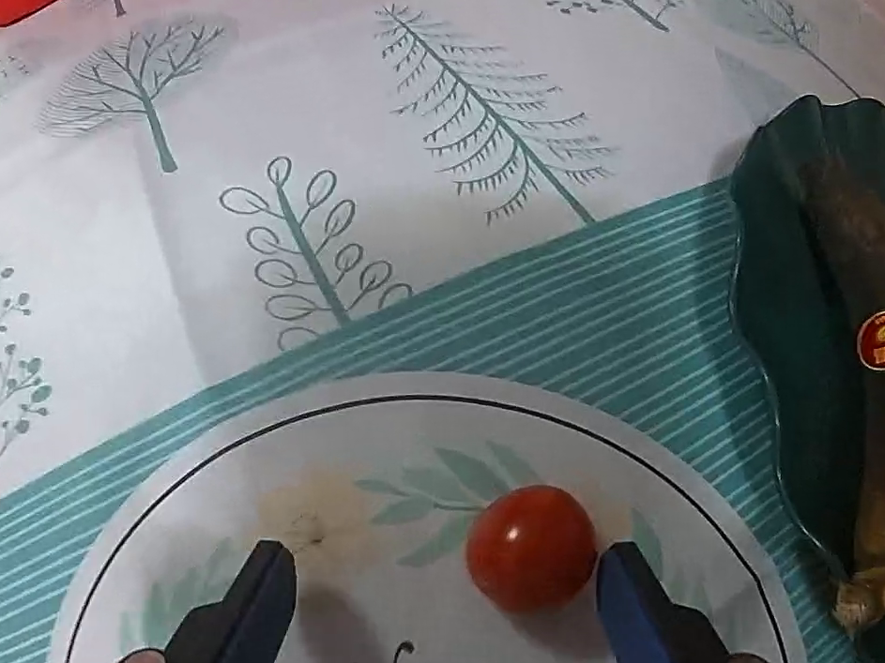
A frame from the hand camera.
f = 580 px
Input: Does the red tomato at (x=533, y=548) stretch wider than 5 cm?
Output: No
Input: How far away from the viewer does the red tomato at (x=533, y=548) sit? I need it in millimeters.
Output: Around 110 mm
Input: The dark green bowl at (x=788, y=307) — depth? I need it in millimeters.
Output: Around 141 mm
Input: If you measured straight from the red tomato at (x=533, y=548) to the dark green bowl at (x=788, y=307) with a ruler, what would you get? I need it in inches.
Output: Around 4.0 in
